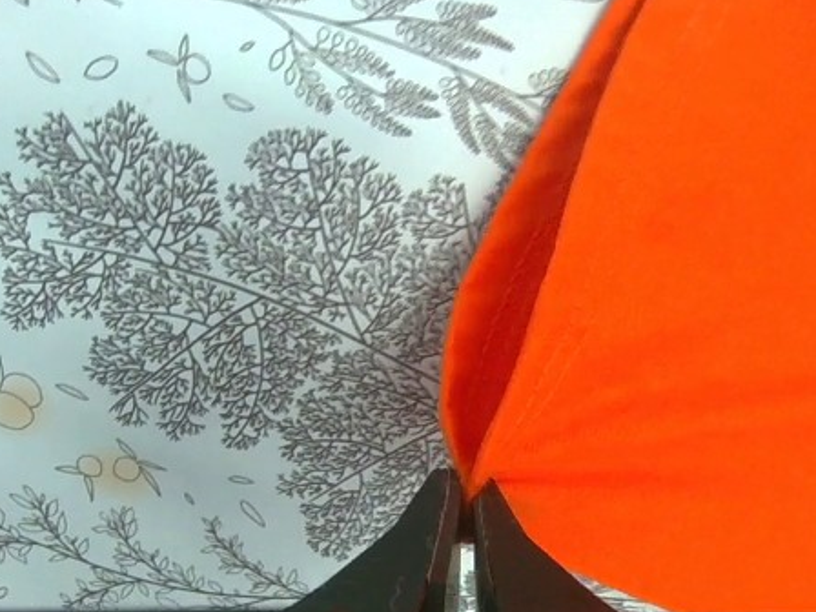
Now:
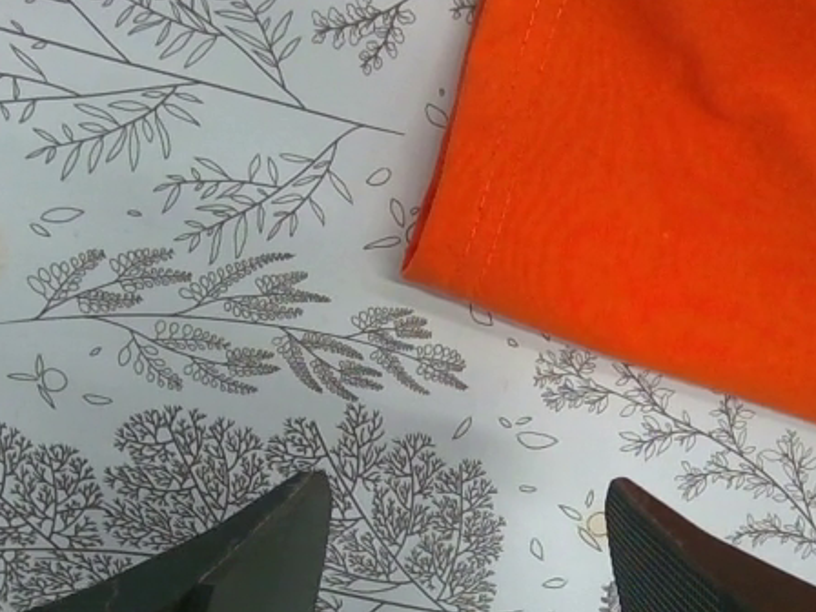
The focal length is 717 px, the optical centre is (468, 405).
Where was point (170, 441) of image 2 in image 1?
[305, 170]
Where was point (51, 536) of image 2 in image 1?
[158, 248]
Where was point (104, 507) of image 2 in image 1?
[220, 228]
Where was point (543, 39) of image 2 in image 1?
out of view
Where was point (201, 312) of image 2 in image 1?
[370, 28]
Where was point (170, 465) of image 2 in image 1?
[299, 198]
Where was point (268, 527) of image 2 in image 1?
on the gripper
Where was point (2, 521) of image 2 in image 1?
[110, 219]
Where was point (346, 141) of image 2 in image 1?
out of view
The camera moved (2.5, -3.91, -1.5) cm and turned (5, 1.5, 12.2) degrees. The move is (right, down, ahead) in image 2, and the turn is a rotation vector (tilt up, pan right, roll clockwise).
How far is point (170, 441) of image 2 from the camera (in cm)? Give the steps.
Same point in image 1: (305, 170)
Lens distortion: small
With the camera's turn undone = (305, 170) rotated by (-5, -1.5, -12.2) degrees = (250, 276)
Shift in y = 276 - 441 = -165 px
Pixels from centre = 276 - 405 = -129 px
Depth = (focal length · move down - pixels from centre · move ahead) / shift = (717 · (-3.91) - (-129) · (-1.5)) / (-165) = (-2803.47 - 193.5) / (-165) = -2996.97 / (-165) = 18.2 cm
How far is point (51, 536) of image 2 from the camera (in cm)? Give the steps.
Same point in image 1: (158, 248)
Lens distortion: small
With the camera's turn undone = (158, 248) rotated by (-5, -1.5, -12.2) degrees = (119, 381)
Shift in y = 381 - 536 = -155 px
Pixels from centre = 381 - 405 = -24 px
Depth = (focal length · move down - pixels from centre · move ahead) / shift = (717 · (-3.91) - (-24) · (-1.5)) / (-155) = (-2803.47 - 36) / (-155) = -2839.47 / (-155) = 18.3 cm
